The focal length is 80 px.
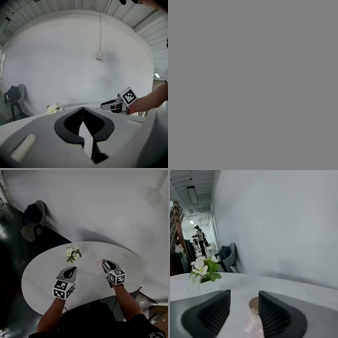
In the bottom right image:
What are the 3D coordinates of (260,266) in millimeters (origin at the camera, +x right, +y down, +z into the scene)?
(60, 107, 716)

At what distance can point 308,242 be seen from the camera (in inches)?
12.57

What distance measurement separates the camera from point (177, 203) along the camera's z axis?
1.786 m

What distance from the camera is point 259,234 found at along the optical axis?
61.3 cm

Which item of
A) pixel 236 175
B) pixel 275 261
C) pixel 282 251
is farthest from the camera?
pixel 236 175

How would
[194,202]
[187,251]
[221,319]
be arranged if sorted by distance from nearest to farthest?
[221,319] < [194,202] < [187,251]

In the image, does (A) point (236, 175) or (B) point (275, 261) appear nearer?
(B) point (275, 261)

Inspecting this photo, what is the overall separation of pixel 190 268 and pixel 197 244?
2347 millimetres

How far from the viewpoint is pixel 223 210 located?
136.1 centimetres

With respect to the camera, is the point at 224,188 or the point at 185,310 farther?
the point at 224,188

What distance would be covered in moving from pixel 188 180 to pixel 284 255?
2.865 metres

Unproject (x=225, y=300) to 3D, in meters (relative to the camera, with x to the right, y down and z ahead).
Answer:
(-0.035, 0.059, 0.092)

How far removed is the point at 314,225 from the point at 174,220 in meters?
3.079

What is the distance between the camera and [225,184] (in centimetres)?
94.4

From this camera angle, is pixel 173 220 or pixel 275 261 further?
pixel 173 220

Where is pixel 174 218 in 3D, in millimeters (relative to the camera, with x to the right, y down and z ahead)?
(-2369, -1050, 1694)

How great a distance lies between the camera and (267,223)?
1.647 ft

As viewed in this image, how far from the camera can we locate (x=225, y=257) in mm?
1284

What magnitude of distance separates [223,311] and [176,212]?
3.244 m

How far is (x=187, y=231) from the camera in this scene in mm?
3389

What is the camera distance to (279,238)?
45.7 centimetres

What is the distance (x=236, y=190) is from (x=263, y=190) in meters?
0.486

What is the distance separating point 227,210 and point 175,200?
2381 mm
